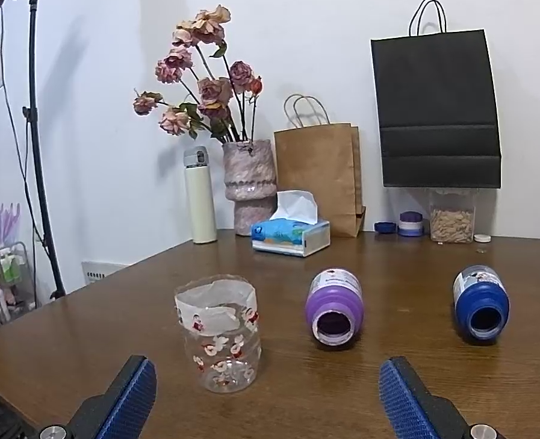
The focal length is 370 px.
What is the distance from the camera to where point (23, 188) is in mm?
1616

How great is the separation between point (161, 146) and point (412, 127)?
78.8 cm

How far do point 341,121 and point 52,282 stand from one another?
1.581 meters

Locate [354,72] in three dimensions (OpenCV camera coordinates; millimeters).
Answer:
(208, -368, 853)

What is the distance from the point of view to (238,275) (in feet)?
2.124

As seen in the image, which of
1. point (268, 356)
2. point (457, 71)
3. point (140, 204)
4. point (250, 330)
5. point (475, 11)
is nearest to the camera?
point (250, 330)

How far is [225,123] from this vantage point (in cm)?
88.7

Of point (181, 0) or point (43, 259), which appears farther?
point (43, 259)

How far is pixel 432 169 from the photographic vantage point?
2.295 ft

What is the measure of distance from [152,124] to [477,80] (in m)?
0.962

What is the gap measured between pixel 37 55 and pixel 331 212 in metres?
1.562

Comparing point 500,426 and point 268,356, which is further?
point 268,356

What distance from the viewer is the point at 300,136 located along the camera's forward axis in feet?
2.943

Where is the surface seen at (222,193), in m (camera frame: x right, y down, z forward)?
(-0.139, -0.078, 1.080)

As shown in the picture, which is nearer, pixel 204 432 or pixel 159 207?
pixel 204 432

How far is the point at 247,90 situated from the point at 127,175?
64.2cm

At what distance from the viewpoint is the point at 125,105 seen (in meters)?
1.193

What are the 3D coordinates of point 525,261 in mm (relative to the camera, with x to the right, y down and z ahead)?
(478, 65, 571)

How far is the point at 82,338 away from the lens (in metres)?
0.433

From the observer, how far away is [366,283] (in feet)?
1.814

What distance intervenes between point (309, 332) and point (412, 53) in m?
0.597

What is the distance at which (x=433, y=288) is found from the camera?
50.5 centimetres

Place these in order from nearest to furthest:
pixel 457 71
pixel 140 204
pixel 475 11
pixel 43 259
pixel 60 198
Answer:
pixel 457 71 < pixel 475 11 < pixel 140 204 < pixel 60 198 < pixel 43 259
